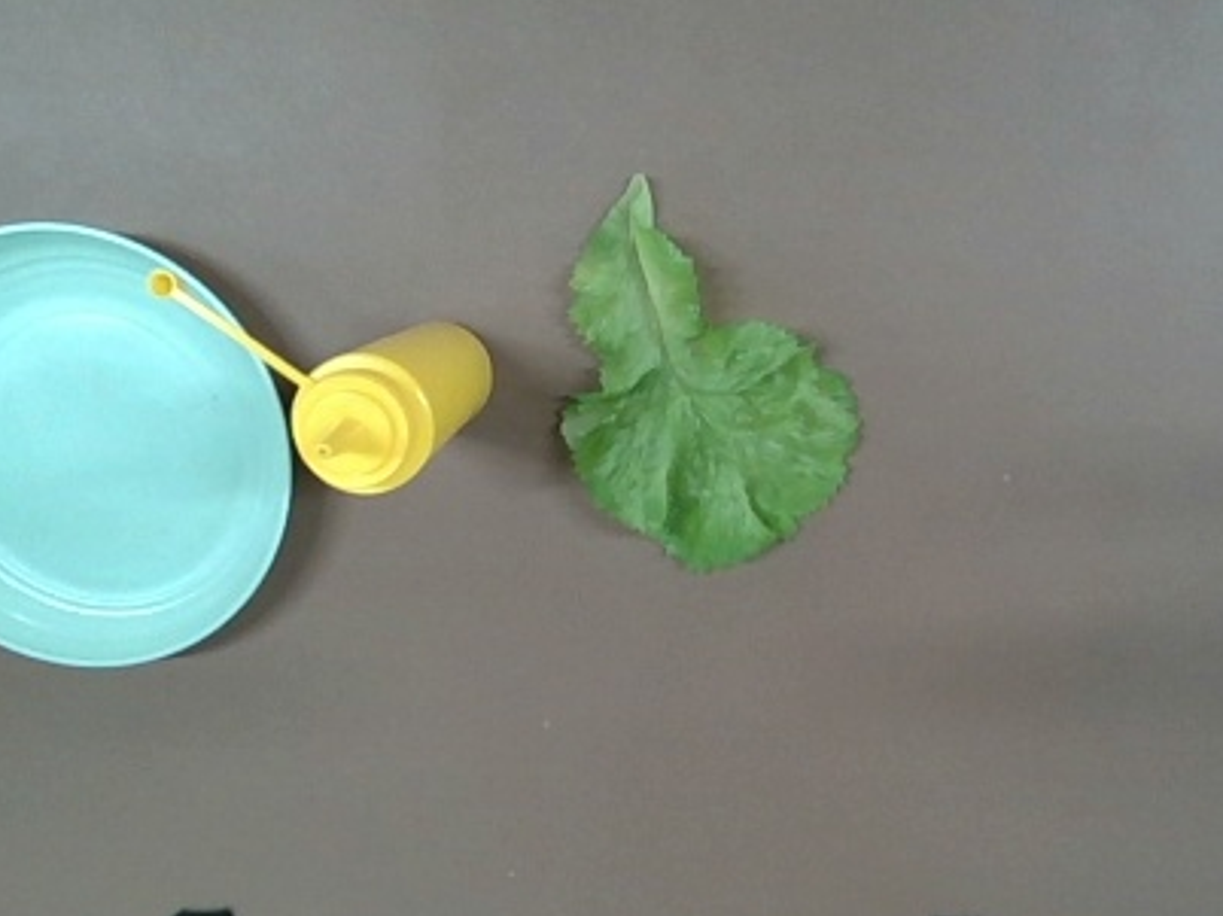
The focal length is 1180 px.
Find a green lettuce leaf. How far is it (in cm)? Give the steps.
Location: (713, 436)
Edge pixels: (573, 293), (801, 521)
Size in pixels = √((801 - 573)² + (521 - 293)²) = 322 px
Real size ≈ 14.2 cm
Depth = focal length · real size / size in pixels = 1180 · 14.2 / 322 = 52.0 cm
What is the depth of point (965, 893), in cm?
57.6
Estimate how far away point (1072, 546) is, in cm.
53.4
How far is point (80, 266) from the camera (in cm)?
50.8
